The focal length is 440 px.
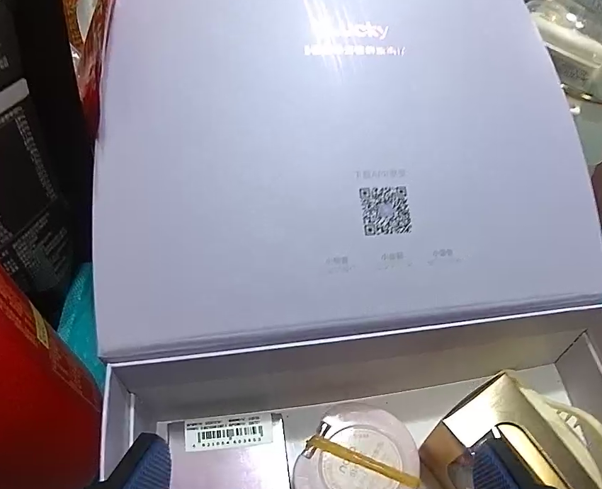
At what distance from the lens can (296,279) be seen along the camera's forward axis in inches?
6.08

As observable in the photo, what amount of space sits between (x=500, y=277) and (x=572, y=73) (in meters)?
0.14

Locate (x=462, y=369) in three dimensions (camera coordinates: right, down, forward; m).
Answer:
(0.076, 0.057, 0.187)

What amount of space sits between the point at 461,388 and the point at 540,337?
1.84 inches

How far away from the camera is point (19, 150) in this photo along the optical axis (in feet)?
0.55

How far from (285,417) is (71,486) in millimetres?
101

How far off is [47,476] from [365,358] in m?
0.14

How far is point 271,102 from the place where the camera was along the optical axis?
17.0cm

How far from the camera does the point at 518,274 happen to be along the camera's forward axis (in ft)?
0.54

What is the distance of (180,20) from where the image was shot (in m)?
0.18

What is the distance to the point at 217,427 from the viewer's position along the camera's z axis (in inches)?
6.57

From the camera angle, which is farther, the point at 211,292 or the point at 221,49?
the point at 221,49

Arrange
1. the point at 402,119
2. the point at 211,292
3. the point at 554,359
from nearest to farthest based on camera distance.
the point at 211,292
the point at 402,119
the point at 554,359

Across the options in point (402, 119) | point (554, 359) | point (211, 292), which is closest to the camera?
point (211, 292)

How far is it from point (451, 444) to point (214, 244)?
0.375 ft

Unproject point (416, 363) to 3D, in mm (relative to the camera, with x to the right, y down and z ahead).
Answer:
(48, 49, 173)

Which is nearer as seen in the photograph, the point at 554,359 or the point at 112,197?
the point at 112,197

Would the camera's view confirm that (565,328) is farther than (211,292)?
Yes

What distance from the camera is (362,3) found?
0.617 ft

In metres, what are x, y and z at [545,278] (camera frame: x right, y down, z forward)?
(0.104, 0.011, 0.164)

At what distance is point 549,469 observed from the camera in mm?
126

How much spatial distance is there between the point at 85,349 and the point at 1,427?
3.91 inches

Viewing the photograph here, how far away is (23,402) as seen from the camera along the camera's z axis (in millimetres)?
120
